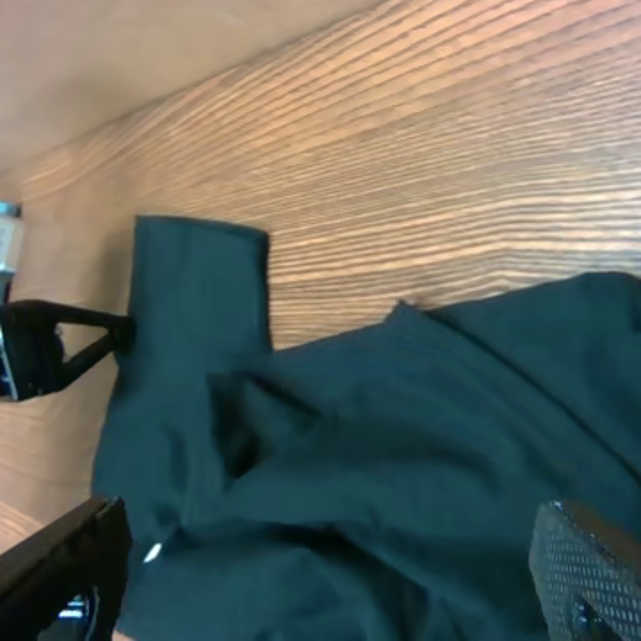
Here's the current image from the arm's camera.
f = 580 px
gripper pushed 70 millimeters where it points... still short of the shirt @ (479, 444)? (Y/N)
Y
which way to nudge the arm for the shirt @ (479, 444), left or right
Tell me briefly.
Looks like right.
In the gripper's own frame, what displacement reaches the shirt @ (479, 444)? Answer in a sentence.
It's 69 millimeters to the right, 94 millimeters down and 149 millimeters forward.
